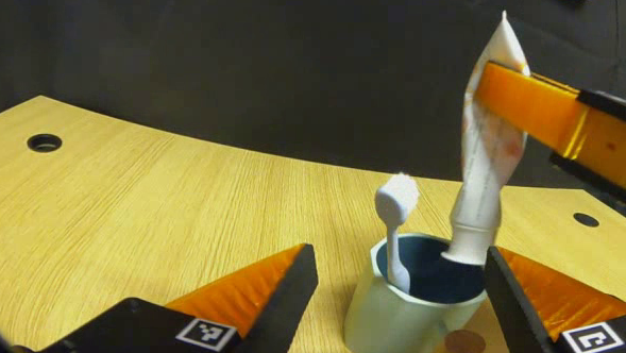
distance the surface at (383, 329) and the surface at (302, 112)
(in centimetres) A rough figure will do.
36 cm.
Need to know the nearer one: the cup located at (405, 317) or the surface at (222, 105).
The cup located at (405, 317).
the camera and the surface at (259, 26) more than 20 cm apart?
Yes.
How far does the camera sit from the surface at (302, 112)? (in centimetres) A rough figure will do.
49 cm.
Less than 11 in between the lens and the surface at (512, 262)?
Yes.
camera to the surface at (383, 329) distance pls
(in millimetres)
206 mm.
